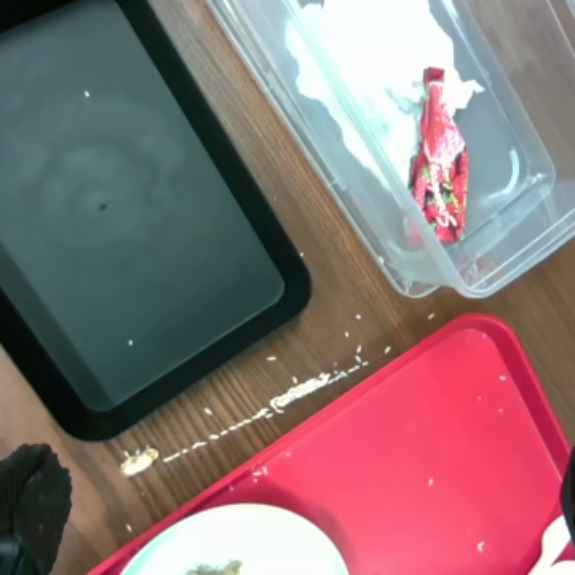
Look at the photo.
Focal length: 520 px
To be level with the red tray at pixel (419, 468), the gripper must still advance 9.8 in.
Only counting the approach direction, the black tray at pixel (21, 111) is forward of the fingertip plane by 11.4 in.
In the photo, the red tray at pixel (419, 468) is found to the right of the gripper.
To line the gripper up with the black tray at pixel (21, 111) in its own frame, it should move 7.7 in to the left and 1.1 in up.
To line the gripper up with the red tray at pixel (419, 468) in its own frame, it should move 3.4 in to the right and 9.9 in down.
